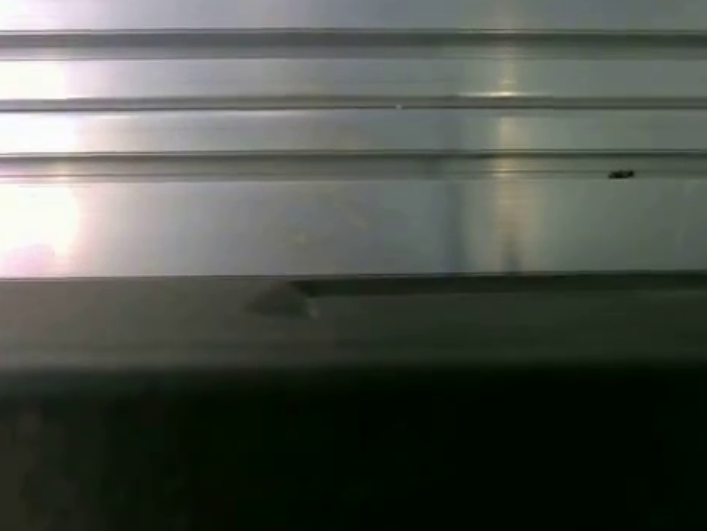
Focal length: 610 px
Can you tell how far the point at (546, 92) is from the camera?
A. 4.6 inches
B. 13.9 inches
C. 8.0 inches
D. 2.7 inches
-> C
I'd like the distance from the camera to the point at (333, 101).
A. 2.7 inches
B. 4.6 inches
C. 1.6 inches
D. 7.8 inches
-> D
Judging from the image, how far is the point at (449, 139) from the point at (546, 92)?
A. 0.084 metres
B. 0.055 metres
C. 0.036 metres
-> C
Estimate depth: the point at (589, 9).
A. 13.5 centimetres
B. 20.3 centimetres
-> B
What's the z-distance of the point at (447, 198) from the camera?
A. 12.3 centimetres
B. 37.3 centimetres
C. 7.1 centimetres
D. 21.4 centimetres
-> D
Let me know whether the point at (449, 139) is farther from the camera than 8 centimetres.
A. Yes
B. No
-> A
